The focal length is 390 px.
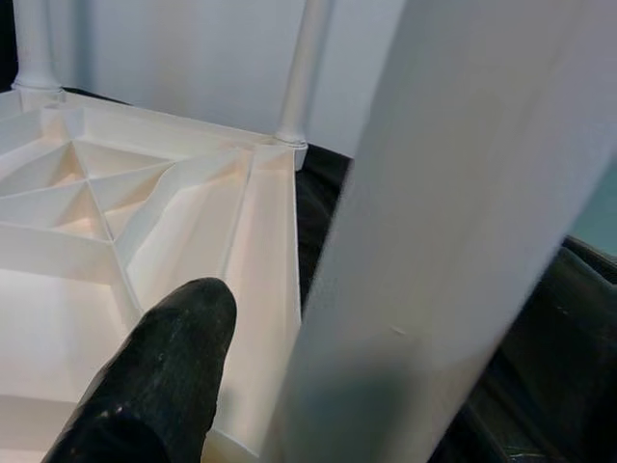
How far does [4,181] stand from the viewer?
0.244 m

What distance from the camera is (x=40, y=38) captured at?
0.446 metres

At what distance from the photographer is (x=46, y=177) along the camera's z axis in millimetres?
288

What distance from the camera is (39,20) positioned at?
0.439 m

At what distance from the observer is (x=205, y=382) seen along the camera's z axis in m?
0.074

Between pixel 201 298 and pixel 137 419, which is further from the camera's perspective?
pixel 201 298

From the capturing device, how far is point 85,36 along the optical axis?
1.870ft

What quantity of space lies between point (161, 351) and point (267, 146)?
0.423 meters

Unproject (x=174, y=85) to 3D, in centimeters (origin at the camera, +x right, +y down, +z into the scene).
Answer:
(-20.3, -21.4, 58.5)

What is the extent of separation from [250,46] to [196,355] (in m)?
0.564

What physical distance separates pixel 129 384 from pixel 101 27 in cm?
65.6

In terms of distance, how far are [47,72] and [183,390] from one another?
20.65 inches

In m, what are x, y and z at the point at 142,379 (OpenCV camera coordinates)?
(-0.027, 0.024, 0.062)

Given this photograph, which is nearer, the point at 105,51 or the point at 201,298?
the point at 201,298

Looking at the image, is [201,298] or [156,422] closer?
[156,422]

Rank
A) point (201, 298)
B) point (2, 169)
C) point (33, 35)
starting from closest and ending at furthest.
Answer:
point (201, 298) < point (2, 169) < point (33, 35)

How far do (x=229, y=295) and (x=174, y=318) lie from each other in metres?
0.024

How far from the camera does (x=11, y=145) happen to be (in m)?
0.320

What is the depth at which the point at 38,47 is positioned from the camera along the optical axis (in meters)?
0.446

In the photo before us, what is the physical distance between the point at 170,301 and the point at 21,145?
344mm

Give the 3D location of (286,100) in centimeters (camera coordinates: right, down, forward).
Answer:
(-2.7, -15.2, 46.7)

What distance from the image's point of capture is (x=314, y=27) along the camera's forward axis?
0.434 meters

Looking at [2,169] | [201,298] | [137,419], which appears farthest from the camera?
[2,169]
